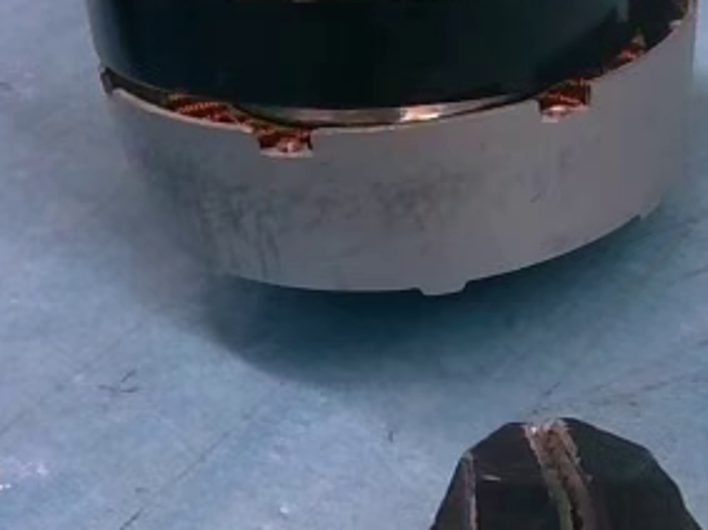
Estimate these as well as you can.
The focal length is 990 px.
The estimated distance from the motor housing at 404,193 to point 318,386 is 0.035m.
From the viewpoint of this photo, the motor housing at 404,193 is 0.132m away.
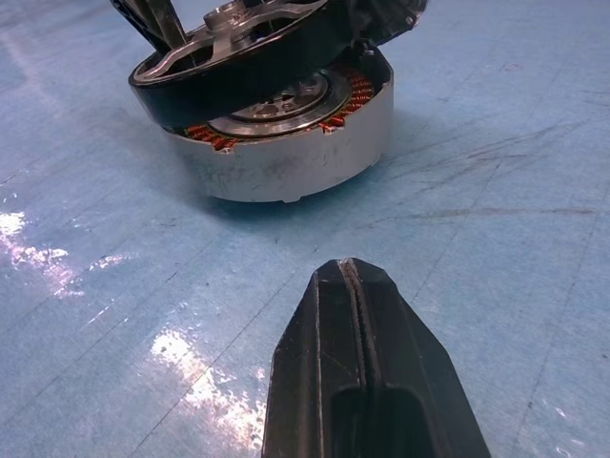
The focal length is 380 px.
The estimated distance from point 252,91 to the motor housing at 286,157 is 0.023m.
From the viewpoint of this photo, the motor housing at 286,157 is 0.126m away.
